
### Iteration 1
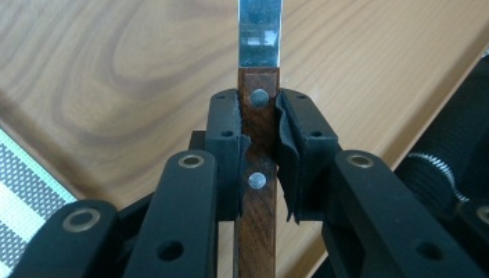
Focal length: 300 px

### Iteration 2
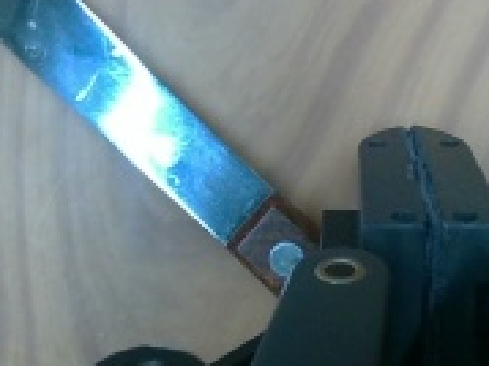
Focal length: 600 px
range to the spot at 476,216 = 76 millimetres
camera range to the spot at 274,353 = 62 millimetres
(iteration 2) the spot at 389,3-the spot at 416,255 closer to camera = the spot at 416,255
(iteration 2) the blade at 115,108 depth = 119 millimetres
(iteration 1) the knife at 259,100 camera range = 98 millimetres
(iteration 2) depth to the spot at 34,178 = 122 millimetres
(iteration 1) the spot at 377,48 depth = 196 millimetres
